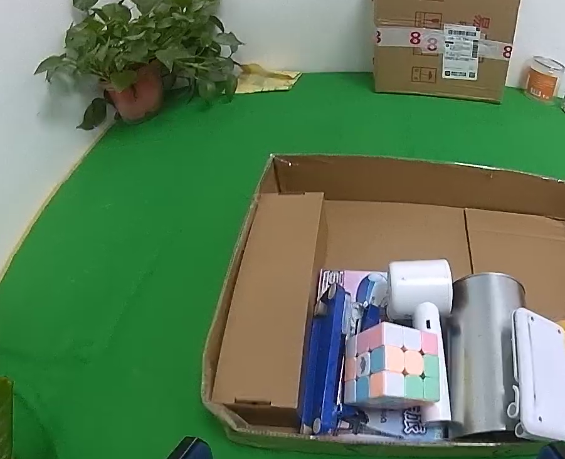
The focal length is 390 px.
Question: Locate a cube and estimate the distance from the camera (m). Answer in JSON.
Answer: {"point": [392, 365], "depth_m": 0.26}

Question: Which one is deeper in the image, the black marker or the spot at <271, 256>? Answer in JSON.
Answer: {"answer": null}

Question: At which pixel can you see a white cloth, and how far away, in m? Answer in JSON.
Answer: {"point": null, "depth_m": null}

